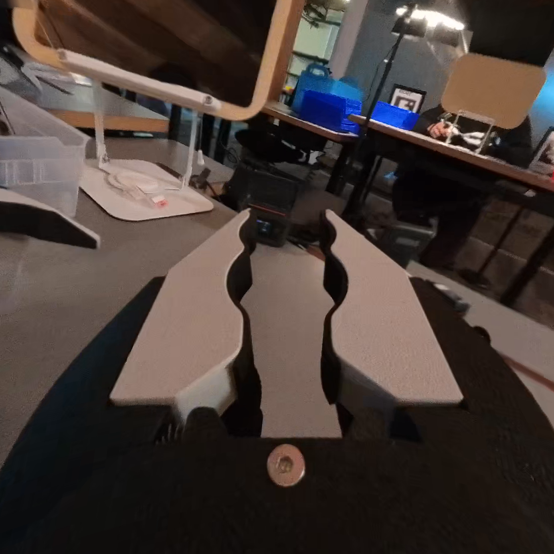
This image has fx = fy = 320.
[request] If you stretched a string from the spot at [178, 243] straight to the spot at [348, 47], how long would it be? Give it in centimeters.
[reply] around 403 centimeters
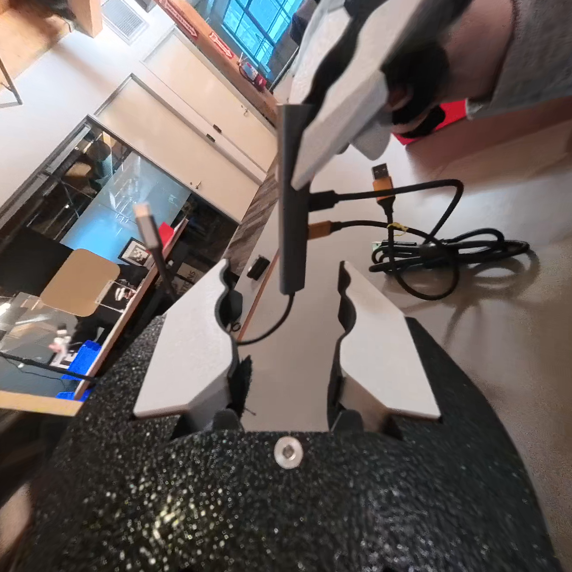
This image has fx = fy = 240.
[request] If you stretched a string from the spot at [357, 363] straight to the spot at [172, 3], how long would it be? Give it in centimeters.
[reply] around 410 centimeters
